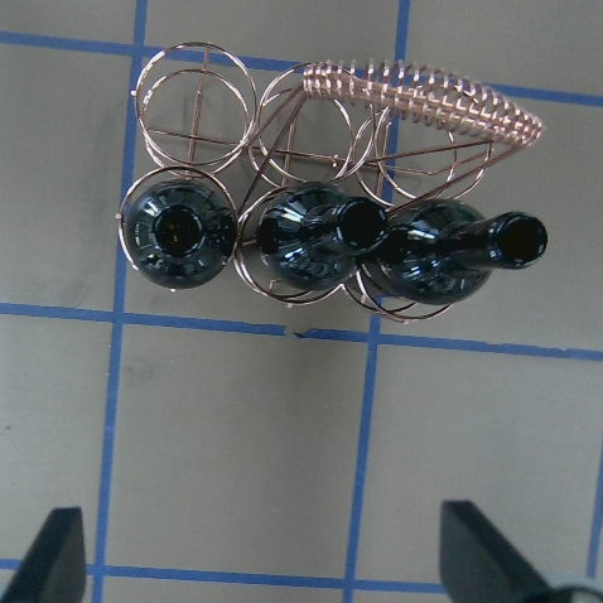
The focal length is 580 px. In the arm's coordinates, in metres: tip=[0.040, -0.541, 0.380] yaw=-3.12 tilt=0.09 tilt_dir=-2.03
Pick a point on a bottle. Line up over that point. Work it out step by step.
Bottle: pixel (317, 228)
Spot straight below the gripper: (212, 360)
Error right in the picture ≈ 0.054 m
Error up in the picture ≈ 0.098 m
Picture right, in the arm's axes = (cos(yaw), sin(yaw)) = (cos(-3.12), sin(-3.12)) = (-1.000, -0.022)
Picture up, in the arm's axes = (-sin(yaw), cos(yaw)) = (0.022, -1.000)
Move = error right × picture right + error up × picture up = 0.054 × (-1.000, -0.022) + 0.098 × (0.022, -1.000) = (-0.052, -0.099) m
Goal = tip + move = (0.040, -0.541) + (-0.052, -0.099) = (-0.012, -0.640) m
Distance to move = √((-0.052)² + (-0.099)²) = 0.112 m
Lined up before moving (within 0.02 m)? 0.112 ≥ 0.02, so no
